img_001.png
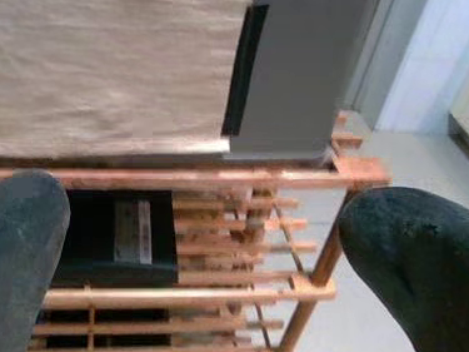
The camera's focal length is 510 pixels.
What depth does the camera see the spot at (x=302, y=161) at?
The image puts the spot at (x=302, y=161) at a depth of 0.484 m.
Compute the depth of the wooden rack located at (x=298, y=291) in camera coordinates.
In camera coordinates, the wooden rack located at (x=298, y=291) has a depth of 0.614 m.
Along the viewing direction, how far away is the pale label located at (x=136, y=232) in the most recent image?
Looking through the camera, the pale label located at (x=136, y=232) in the most recent image is about 0.586 m away.
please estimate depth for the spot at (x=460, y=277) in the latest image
The spot at (x=460, y=277) in the latest image sits 0.076 m from the camera.
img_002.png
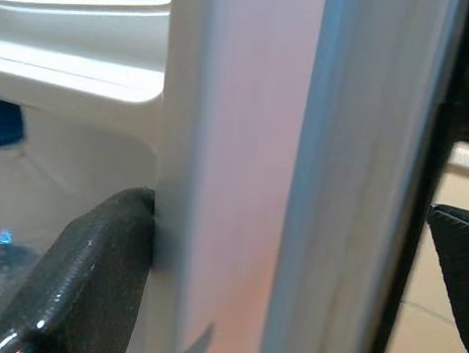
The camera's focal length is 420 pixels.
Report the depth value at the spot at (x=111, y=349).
The camera sees the spot at (x=111, y=349) at a depth of 0.075 m.
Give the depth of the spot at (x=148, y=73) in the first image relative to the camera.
The spot at (x=148, y=73) in the first image appears at a camera distance of 0.392 m.
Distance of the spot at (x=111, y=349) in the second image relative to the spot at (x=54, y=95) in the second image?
The straight-line distance between the spot at (x=54, y=95) in the second image and the spot at (x=111, y=349) in the second image is 0.072 m.
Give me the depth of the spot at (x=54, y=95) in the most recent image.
The camera is separated from the spot at (x=54, y=95) in the most recent image by 0.116 m.
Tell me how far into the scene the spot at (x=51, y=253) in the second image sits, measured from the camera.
The spot at (x=51, y=253) in the second image has a depth from the camera of 0.072 m.
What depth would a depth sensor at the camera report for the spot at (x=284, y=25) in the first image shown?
Relative to the camera, the spot at (x=284, y=25) in the first image shown sits at a depth of 0.391 m.
